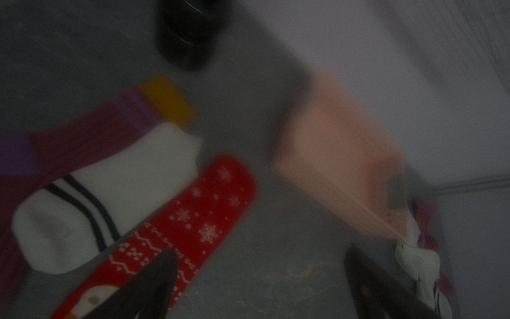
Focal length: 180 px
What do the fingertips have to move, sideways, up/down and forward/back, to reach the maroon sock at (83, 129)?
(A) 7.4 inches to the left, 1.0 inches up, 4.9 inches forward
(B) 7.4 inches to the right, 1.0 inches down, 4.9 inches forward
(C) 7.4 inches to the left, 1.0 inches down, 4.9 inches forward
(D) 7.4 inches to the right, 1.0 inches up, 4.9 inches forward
(A)
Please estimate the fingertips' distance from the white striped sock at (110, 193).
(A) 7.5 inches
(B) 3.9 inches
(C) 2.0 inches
(A)
